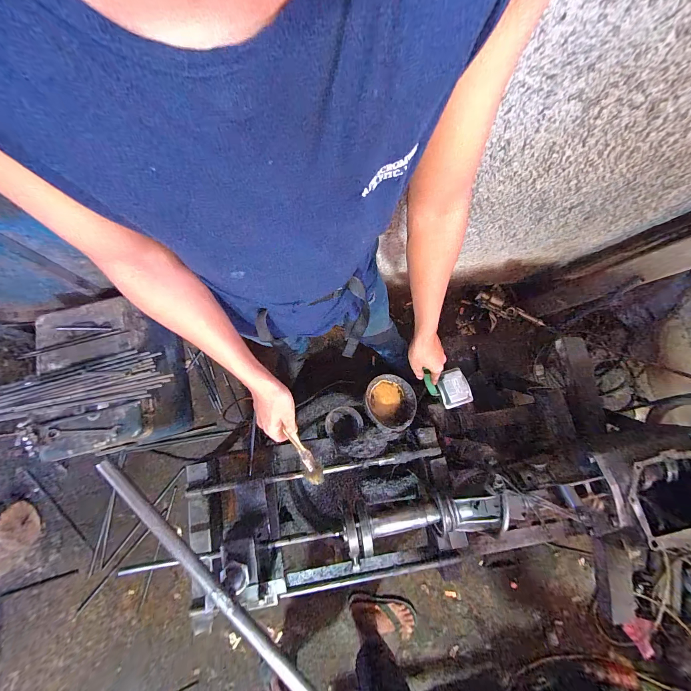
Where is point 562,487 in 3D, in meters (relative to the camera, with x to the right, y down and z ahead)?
(0.394, 0.258, 0.535)

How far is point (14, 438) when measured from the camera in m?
1.24

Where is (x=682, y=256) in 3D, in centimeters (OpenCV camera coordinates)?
(118.8, -31.4, 103.6)

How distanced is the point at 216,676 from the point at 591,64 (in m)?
2.08

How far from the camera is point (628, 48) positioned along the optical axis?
19.92 inches

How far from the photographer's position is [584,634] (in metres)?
1.13

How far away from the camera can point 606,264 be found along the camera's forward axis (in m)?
1.24

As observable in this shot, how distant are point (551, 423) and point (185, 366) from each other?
1.37 m

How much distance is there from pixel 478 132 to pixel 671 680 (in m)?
1.94

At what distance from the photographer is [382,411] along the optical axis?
70.0cm

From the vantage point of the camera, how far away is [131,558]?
116.4cm

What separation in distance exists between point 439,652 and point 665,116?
5.865 ft

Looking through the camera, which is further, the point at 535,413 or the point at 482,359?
the point at 482,359

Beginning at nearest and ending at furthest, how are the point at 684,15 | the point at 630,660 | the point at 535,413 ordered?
1. the point at 684,15
2. the point at 535,413
3. the point at 630,660

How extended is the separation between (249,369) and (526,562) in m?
1.44

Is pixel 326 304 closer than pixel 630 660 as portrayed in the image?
Yes

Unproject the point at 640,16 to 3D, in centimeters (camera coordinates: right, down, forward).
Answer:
(46.5, -51.9, 46.3)

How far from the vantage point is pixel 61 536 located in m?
1.17

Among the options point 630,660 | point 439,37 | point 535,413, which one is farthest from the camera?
point 630,660

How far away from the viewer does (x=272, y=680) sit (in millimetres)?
1054

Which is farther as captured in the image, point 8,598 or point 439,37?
point 8,598

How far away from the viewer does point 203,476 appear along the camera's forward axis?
59.5 centimetres

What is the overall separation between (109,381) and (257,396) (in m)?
0.76
